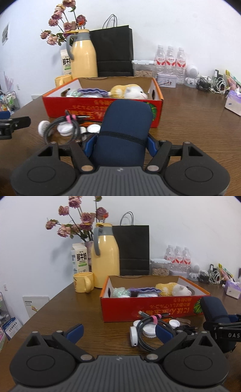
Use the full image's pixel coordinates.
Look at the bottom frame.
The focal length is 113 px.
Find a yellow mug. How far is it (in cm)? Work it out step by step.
Position in the image: (83, 284)
Opposite edges: (73, 283), (94, 281)
Apparent size = sqrt((94 - 73)^2 + (283 - 281)^2) = 21 px
Physical size: about 9.3 cm
Distance from the camera = focal length * physical size / apparent size = 113 * 9.3 / 21 = 50.0 cm
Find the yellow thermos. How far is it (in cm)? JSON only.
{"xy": [105, 259], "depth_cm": 47.7}
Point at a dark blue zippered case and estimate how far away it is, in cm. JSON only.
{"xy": [213, 309], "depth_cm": 17.1}
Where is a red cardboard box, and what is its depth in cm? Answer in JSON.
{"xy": [150, 310], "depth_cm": 27.0}
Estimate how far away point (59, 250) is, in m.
0.704
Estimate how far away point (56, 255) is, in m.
0.719
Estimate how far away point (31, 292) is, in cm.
85.9
